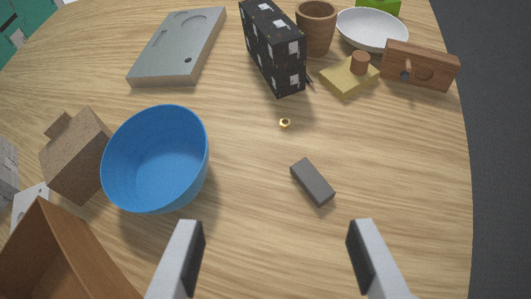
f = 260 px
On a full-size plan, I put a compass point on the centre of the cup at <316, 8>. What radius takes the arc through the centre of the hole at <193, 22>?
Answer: ~23 cm
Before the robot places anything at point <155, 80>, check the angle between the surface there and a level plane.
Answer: ~90 degrees
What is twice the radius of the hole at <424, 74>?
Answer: ~3 cm
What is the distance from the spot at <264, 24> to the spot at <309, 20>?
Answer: ~7 cm
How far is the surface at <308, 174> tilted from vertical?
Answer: ~90 degrees
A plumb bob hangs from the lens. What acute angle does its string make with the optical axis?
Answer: ~31 degrees
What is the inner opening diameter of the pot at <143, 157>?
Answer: ~13 cm
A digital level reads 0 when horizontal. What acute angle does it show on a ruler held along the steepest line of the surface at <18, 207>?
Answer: ~0 degrees
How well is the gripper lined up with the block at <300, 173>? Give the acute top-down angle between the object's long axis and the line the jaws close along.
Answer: ~57 degrees
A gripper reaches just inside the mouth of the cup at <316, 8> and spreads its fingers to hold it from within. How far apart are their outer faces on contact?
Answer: ~5 cm
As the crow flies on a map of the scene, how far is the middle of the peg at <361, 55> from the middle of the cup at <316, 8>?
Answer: ~9 cm
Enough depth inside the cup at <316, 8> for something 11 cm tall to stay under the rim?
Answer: no
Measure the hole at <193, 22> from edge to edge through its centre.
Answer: ~5 cm
